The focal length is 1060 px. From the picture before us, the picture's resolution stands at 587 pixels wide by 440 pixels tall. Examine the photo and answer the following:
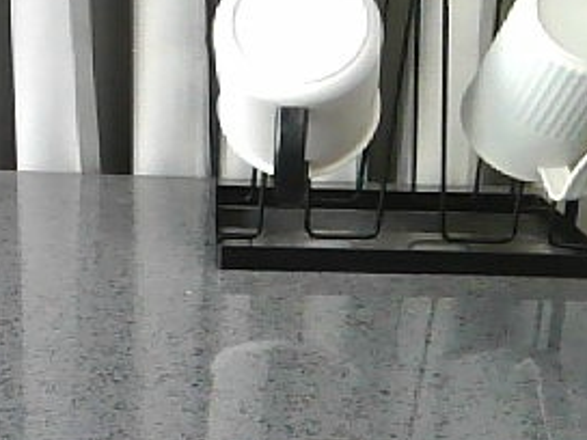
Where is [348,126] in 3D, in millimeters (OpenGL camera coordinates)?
(29, 50, -565)

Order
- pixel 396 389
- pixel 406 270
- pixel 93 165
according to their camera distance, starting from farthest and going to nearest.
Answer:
pixel 93 165 > pixel 406 270 > pixel 396 389

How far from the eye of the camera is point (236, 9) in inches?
21.21

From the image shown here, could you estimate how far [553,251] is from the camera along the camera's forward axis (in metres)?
0.627

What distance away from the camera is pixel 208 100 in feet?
2.518

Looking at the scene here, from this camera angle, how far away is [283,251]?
23.19 inches

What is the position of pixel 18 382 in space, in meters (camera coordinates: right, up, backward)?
(-0.116, -0.069, -0.449)

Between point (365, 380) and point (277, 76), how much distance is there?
0.520ft

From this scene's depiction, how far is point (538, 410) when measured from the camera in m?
0.441

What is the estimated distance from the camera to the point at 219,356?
1.574ft

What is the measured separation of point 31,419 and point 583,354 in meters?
0.255

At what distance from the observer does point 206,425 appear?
418 millimetres

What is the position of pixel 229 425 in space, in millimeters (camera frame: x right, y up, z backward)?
(-25, -82, -419)

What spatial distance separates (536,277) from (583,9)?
15.3 cm

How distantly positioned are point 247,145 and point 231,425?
0.204 meters

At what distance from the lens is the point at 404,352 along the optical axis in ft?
1.618

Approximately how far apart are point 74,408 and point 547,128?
0.947 ft

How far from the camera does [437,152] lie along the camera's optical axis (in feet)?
2.563

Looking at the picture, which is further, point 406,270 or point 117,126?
point 117,126

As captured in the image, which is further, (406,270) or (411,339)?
(406,270)

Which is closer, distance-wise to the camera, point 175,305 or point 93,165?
point 175,305

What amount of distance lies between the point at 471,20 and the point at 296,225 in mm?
208

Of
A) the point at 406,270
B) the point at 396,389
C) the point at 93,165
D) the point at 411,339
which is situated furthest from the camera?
the point at 93,165
